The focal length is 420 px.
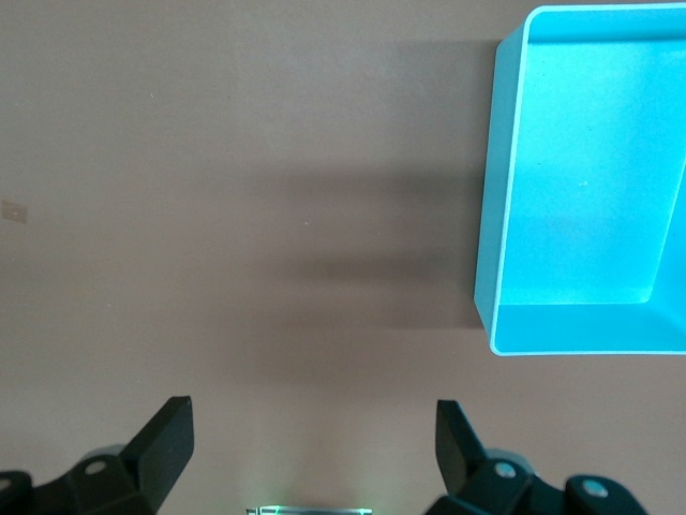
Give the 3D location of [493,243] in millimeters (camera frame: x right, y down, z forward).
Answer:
(152, -17, 427)

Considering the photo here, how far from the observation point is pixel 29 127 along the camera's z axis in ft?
1.514

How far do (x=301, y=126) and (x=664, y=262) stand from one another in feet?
1.502

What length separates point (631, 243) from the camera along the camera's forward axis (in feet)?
1.613

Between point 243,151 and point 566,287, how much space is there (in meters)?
0.420

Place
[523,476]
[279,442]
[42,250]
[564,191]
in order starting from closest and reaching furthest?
[523,476]
[564,191]
[42,250]
[279,442]

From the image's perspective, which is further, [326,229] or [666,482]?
[666,482]

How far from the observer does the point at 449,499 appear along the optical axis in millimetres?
89

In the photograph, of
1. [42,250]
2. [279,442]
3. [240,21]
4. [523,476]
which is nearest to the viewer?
[523,476]

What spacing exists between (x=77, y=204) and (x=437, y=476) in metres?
0.610

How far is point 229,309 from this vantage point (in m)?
0.529

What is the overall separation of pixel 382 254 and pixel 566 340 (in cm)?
22.3

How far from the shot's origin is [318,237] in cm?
49.7

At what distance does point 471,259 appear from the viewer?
19.76 inches

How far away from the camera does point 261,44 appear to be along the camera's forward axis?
0.431m

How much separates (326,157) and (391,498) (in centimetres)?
51.2

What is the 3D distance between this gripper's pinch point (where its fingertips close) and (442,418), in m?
0.051

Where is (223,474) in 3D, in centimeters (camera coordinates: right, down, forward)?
(-18.3, 32.2, 61.6)

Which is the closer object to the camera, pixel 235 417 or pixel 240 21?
pixel 240 21

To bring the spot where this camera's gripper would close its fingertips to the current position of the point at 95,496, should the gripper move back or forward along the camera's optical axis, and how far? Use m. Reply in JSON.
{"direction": "back", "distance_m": 0.069}

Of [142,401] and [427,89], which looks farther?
[142,401]

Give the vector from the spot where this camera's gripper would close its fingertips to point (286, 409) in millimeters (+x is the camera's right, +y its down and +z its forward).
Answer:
(-71, 149, 412)

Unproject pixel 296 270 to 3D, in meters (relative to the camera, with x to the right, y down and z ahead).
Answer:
(-0.060, 0.014, 0.511)

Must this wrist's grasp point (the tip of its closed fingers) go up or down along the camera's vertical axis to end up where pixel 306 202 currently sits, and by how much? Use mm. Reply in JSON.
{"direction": "up", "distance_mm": 126}

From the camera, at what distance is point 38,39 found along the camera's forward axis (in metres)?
0.433

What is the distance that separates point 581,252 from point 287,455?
483 millimetres

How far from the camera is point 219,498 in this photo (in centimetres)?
63.1
